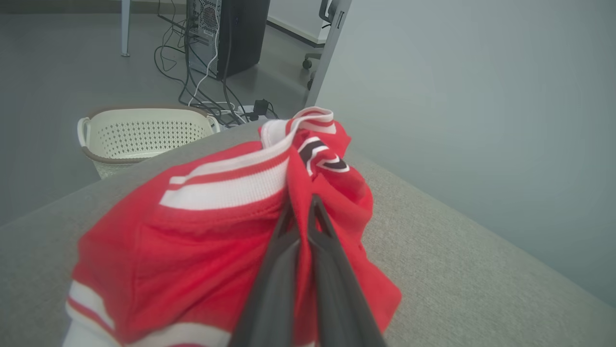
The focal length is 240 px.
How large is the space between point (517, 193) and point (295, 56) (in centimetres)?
199.1

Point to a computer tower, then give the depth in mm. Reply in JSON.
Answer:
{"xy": [248, 38], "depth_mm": 1310}

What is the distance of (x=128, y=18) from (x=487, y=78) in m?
1.409

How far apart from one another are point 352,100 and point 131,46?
1.400m

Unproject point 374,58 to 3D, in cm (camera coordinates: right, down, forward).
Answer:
(15.6, -28.4, 53.3)

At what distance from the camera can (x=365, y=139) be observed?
24.95 inches

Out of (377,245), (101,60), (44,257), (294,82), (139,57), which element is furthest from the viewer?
(294,82)

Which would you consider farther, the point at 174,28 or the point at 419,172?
the point at 174,28

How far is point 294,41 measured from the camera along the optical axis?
2434 mm

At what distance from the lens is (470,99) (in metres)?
0.474

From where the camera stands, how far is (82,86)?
0.920 m

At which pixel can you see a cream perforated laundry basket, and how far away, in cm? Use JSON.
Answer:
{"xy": [140, 135], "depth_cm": 69.1}

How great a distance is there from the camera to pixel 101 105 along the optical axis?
2.862ft

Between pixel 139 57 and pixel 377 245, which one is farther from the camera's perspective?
pixel 139 57

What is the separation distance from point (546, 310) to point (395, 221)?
16.9 centimetres

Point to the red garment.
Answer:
(202, 231)

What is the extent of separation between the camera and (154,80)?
1.099 metres

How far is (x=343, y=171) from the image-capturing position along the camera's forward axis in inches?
4.55

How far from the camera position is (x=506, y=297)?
215 millimetres

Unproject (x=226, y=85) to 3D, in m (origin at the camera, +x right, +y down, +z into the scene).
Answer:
(-0.428, -0.536, 1.282)
